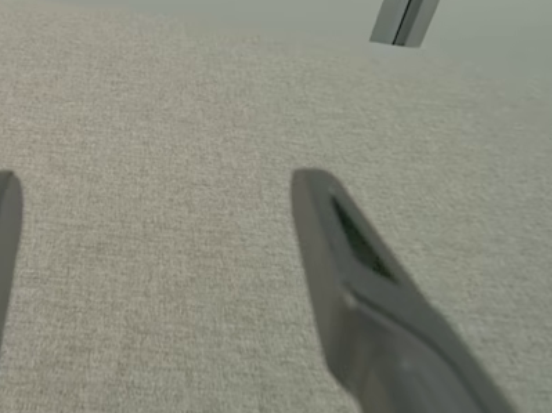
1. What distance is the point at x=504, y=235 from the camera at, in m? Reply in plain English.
By my estimate, the point at x=504, y=235 is 0.314 m from the camera.
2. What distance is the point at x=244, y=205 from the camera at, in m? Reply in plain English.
By my estimate, the point at x=244, y=205 is 0.290 m from the camera.
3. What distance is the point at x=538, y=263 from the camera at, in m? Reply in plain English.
By my estimate, the point at x=538, y=263 is 0.305 m from the camera.
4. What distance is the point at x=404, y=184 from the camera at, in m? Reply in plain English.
By my estimate, the point at x=404, y=184 is 0.327 m from the camera.
